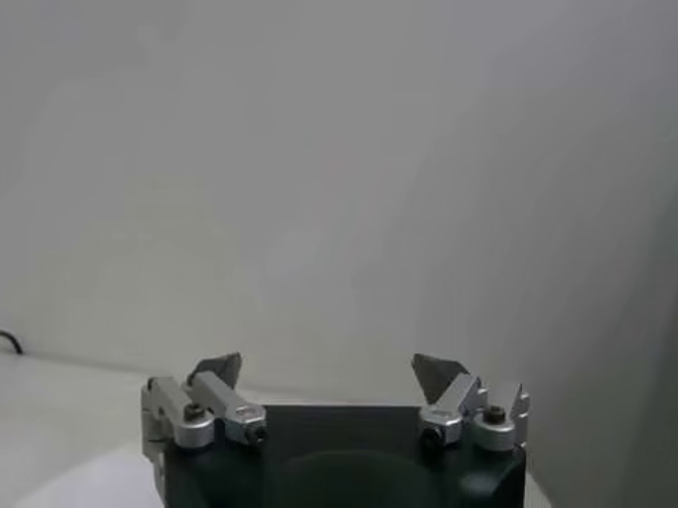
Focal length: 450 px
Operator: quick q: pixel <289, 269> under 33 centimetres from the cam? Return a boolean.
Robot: False
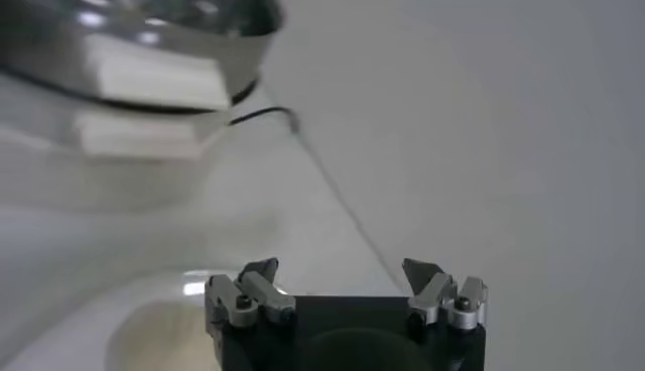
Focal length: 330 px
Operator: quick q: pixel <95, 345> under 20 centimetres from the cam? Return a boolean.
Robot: False
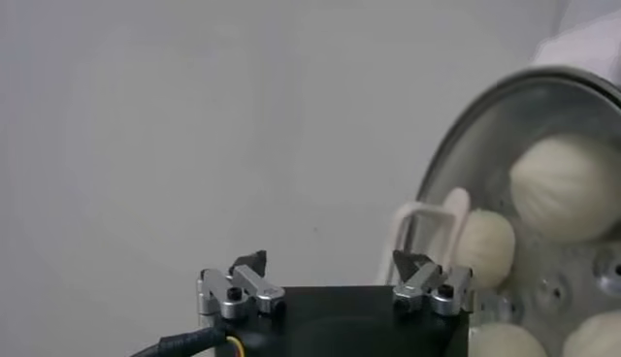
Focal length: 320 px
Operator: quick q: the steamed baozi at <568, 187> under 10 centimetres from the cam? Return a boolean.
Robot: False
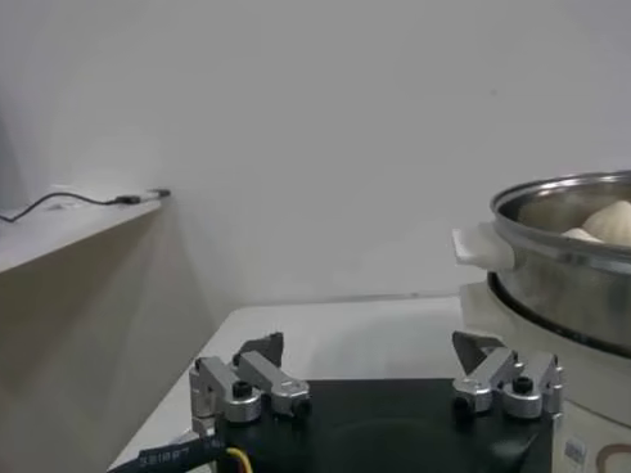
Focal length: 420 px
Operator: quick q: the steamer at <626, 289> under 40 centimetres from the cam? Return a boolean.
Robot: True
